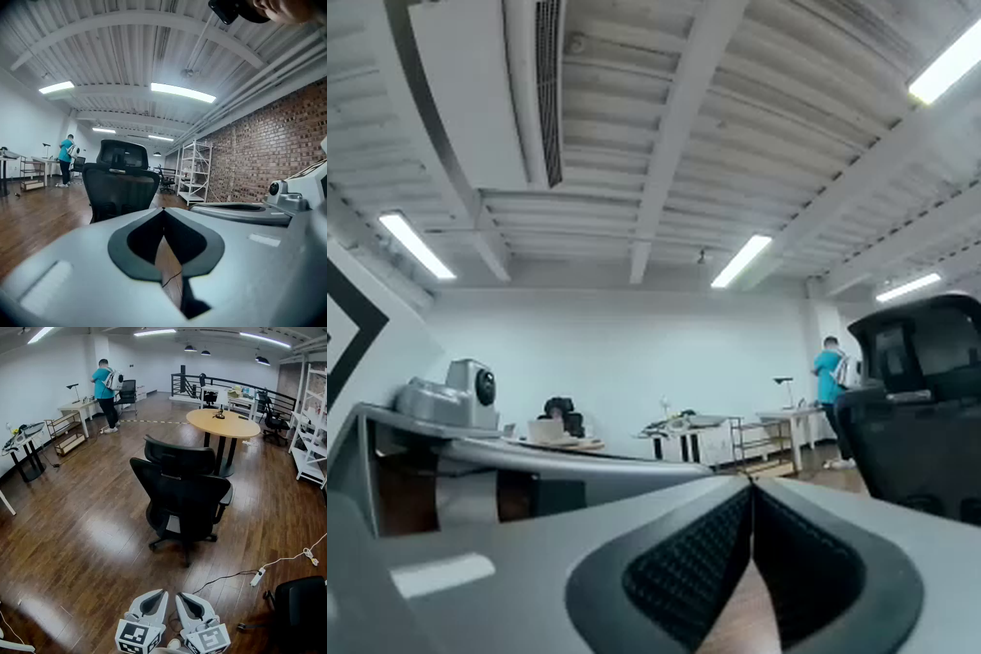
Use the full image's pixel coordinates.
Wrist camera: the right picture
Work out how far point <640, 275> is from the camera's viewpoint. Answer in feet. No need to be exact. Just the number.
13
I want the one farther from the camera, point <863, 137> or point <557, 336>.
point <557, 336>
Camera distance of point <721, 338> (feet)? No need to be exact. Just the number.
14
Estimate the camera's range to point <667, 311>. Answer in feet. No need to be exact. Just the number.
14
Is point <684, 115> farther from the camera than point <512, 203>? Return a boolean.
false
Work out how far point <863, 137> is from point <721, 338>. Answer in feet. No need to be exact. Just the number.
11
